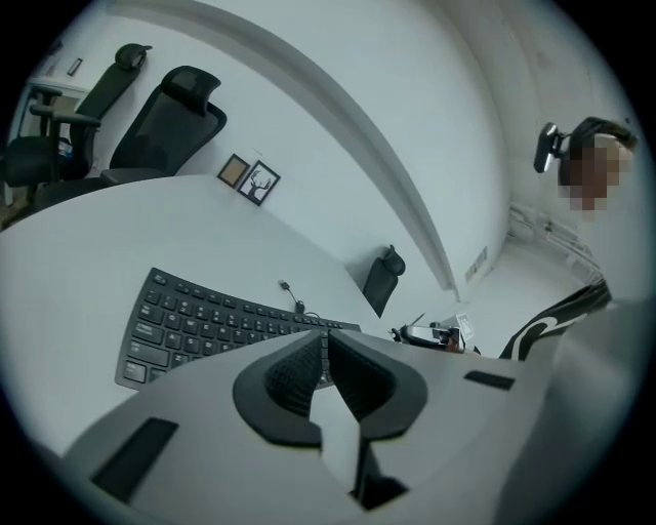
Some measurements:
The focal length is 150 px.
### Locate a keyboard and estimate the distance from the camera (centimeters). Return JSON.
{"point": [205, 324], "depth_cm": 13.8}

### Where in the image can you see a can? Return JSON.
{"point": null}

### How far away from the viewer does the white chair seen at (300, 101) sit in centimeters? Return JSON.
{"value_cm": null}

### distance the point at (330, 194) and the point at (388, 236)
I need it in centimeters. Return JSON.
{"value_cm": 56.0}

